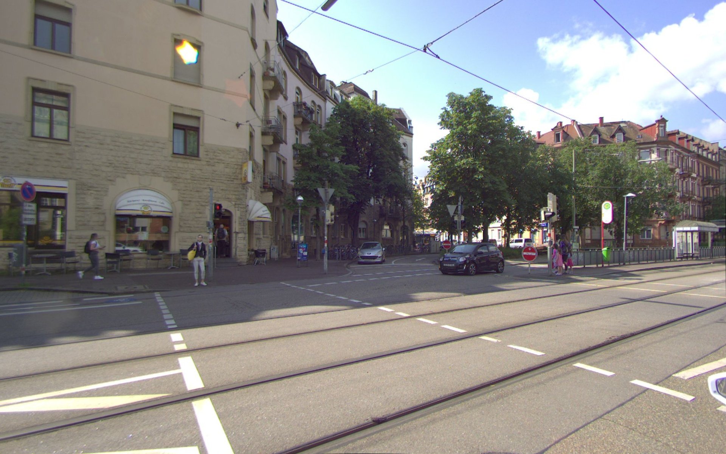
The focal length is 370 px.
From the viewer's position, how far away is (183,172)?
58.4 feet

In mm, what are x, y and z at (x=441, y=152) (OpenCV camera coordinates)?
(5802, -5691, 28466)

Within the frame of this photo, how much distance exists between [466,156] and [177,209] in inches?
797

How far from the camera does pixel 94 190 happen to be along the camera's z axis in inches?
620

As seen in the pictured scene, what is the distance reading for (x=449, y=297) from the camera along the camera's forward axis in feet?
30.4

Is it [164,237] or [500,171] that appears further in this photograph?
[500,171]

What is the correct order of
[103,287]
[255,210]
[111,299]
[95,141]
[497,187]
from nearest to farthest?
[111,299] < [103,287] < [95,141] < [255,210] < [497,187]

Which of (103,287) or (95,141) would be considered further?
(95,141)

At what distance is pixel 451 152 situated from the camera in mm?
31014

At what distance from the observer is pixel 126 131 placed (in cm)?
1651

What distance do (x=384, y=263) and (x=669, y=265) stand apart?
15.9m

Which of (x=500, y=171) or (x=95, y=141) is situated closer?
(x=95, y=141)

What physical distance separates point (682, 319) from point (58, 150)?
811 inches

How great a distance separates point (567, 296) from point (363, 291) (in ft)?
17.5

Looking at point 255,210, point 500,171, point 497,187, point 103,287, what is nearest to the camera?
point 103,287

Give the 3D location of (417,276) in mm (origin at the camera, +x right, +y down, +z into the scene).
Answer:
(2044, 1769, 14724)

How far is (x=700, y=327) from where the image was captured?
20.3 ft

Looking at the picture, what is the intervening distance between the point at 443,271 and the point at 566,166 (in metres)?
29.8

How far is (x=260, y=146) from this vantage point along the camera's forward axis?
2386 cm

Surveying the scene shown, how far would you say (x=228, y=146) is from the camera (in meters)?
19.0

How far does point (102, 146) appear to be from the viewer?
52.4 ft

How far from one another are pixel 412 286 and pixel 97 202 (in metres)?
13.8

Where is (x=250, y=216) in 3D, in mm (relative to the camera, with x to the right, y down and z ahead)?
(-6235, -672, 20054)
